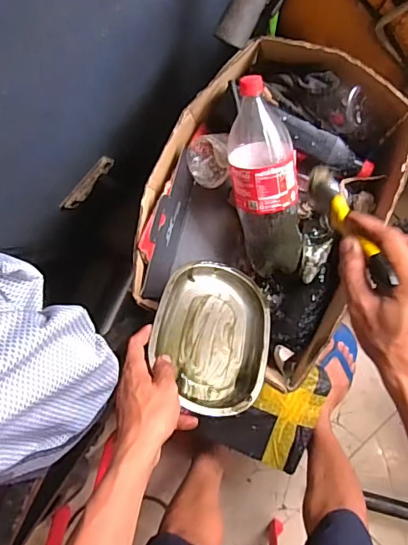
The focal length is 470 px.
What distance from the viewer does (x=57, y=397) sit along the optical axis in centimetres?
40.4

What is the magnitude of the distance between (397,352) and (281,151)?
327 mm

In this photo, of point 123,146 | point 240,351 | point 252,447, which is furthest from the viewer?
point 252,447

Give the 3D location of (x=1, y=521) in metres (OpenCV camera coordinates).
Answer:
(-0.193, 0.237, 0.487)

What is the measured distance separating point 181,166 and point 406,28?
45.8cm

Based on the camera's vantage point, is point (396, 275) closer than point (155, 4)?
Yes

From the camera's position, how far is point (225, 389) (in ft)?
2.004

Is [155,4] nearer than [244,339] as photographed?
Yes

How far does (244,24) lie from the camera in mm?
499

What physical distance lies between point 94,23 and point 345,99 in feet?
1.168

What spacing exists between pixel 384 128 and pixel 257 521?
961 mm

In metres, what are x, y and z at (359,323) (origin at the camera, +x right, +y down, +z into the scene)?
(0.137, 0.044, 0.415)

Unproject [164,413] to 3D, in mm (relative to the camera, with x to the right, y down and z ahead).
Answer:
(-40, 143, 501)

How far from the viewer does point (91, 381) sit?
0.455 m

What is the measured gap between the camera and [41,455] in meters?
0.475

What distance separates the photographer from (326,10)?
0.791 meters

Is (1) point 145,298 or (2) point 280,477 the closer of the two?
(1) point 145,298

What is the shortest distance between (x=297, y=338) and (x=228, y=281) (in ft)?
0.477

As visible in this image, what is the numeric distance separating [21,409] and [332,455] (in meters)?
0.740

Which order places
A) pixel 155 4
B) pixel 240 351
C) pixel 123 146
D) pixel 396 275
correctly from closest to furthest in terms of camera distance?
pixel 396 275 → pixel 155 4 → pixel 240 351 → pixel 123 146

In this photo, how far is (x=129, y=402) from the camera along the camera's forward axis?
507 mm

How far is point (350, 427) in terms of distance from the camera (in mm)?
1157

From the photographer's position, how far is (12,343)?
13.91 inches
